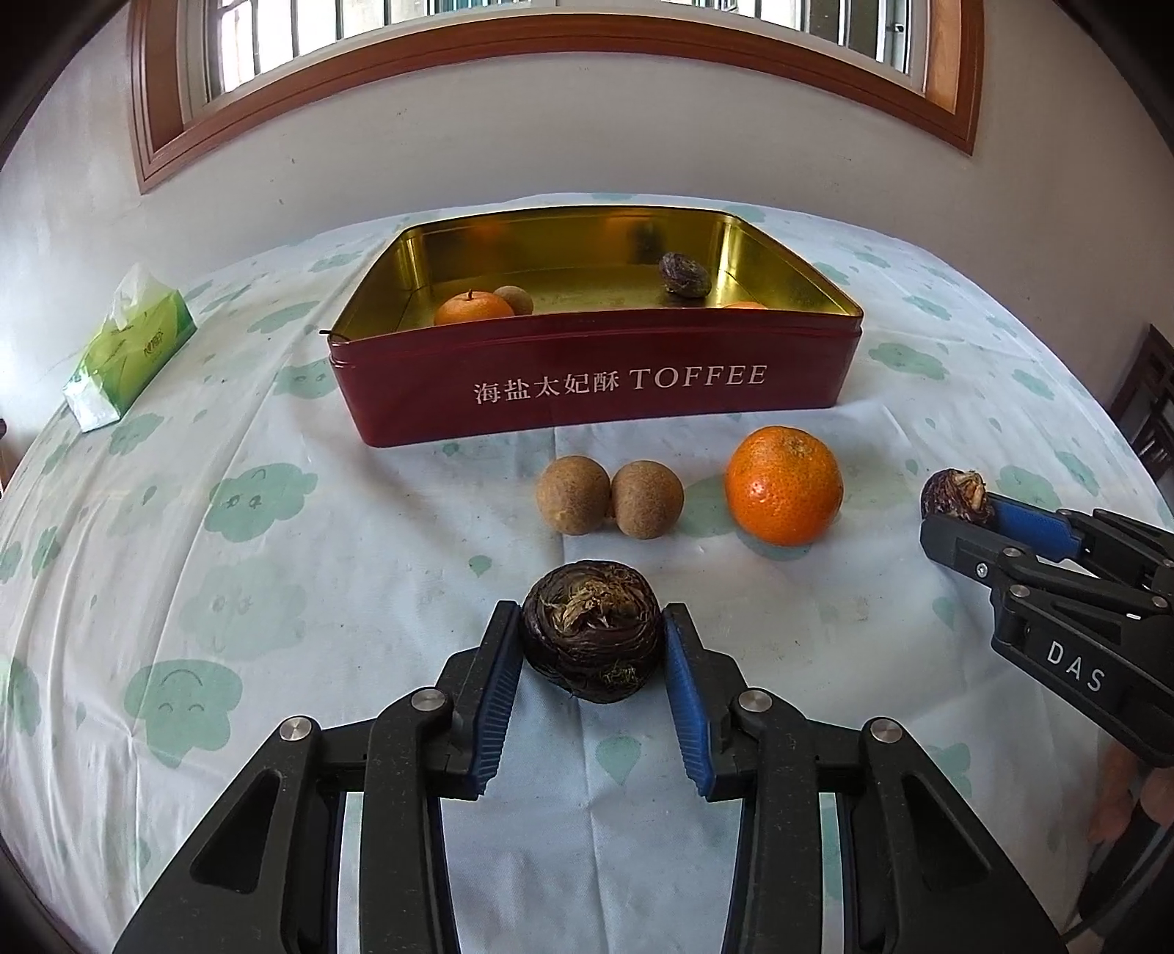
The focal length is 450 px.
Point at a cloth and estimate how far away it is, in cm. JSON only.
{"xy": [213, 568], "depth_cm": 13.7}
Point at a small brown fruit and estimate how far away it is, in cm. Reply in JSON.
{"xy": [572, 492], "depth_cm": 13.9}
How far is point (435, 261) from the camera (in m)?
0.276
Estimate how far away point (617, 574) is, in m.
0.116
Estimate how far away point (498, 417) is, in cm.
17.9
